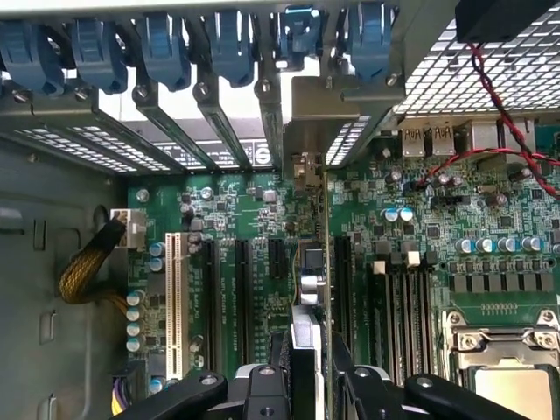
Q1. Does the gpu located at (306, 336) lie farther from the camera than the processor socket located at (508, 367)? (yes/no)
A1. no

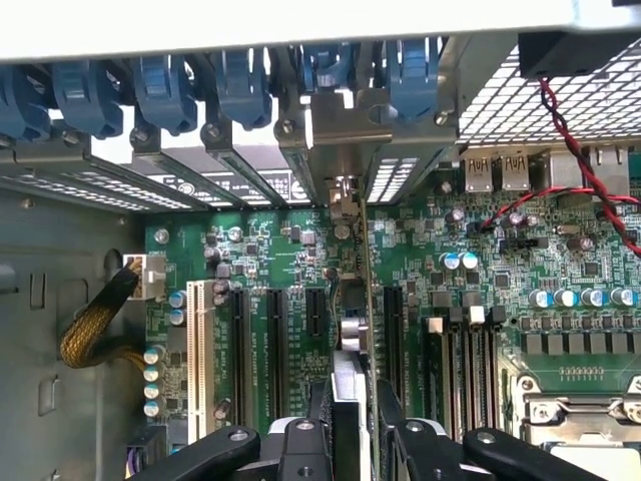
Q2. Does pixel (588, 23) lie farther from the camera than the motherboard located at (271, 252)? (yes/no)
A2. no

